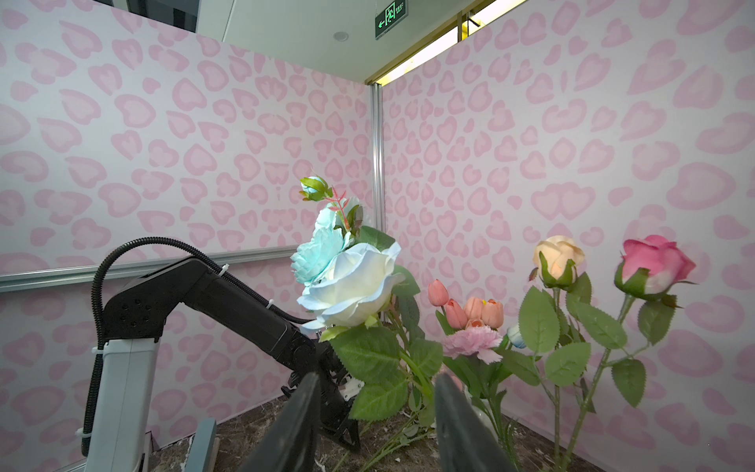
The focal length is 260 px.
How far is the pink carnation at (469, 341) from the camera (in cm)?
28.0
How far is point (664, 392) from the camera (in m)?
0.474
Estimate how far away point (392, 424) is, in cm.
64.7
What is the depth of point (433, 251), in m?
0.867
